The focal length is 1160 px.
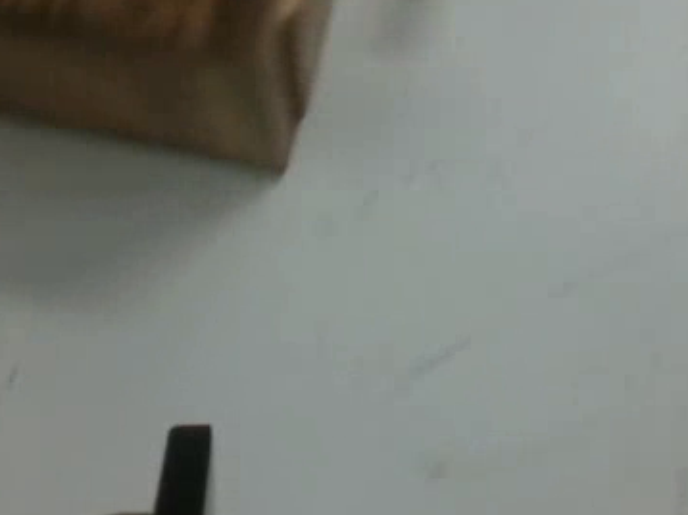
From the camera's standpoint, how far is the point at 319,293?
431 millimetres

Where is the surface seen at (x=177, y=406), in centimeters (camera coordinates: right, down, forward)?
(-6.1, 5.5, 42.5)

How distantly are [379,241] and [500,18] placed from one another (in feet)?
0.320

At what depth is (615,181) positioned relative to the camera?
17.18 inches

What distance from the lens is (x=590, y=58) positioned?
1.457ft

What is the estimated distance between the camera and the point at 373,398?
425 millimetres

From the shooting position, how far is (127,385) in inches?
16.76

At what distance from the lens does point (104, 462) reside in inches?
16.59

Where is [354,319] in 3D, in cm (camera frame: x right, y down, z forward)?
(0.4, 2.3, 42.9)

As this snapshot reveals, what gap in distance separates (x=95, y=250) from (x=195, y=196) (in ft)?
0.140

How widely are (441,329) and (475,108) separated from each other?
8.5 cm

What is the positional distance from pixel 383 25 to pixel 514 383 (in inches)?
5.65

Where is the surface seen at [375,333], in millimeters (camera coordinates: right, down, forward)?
(12, 28, 428)

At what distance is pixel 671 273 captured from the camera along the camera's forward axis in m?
0.431

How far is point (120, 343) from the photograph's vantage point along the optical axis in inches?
16.85

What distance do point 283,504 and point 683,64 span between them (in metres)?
0.220

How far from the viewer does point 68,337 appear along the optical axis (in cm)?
42.8

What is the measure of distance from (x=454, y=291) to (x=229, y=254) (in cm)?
8.4
